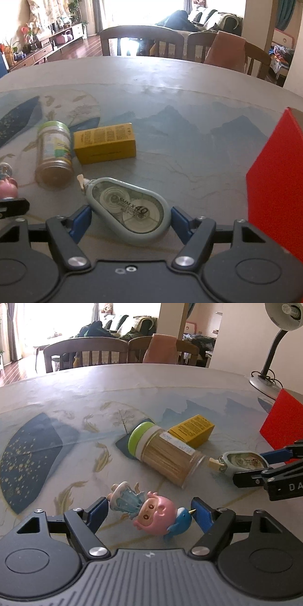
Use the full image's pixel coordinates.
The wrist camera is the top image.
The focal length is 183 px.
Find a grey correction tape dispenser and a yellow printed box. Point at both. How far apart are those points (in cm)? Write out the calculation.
Grey correction tape dispenser: pixel (131, 210), depth ≈ 13.4 cm
Yellow printed box: pixel (106, 144), depth ≈ 19.7 cm
Difference across the image ≈ 6.3 cm
Depth difference = 19.7 - 13.4 = 6.3 cm
Distance = sqrt(difference across the image^2 + depth difference^2) = sqrt(6.3^2 + 6.3^2) = 8.9 cm
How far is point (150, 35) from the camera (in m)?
0.707
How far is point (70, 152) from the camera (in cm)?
19.4
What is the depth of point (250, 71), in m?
0.698
